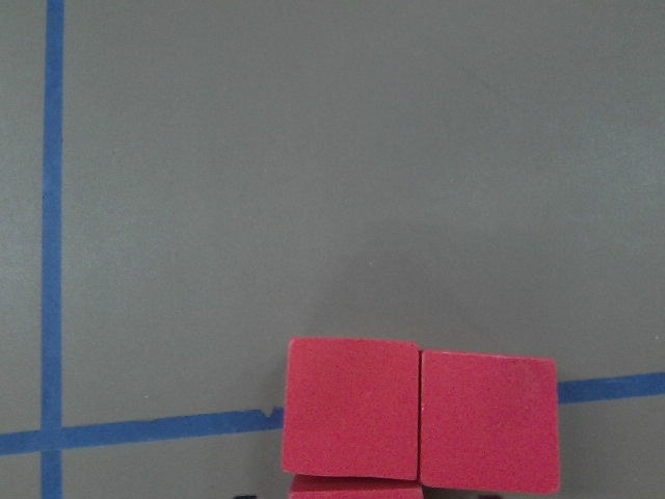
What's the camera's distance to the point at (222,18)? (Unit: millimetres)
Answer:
It's 266 mm away.
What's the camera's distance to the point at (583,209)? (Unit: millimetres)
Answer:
It's 243 mm away.
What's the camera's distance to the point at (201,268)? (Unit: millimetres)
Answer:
It's 240 mm away.
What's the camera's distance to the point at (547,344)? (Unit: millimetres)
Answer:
It's 230 mm away.
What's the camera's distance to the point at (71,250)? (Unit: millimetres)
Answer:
It's 243 mm away.
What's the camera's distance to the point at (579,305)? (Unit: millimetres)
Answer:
It's 233 mm away.
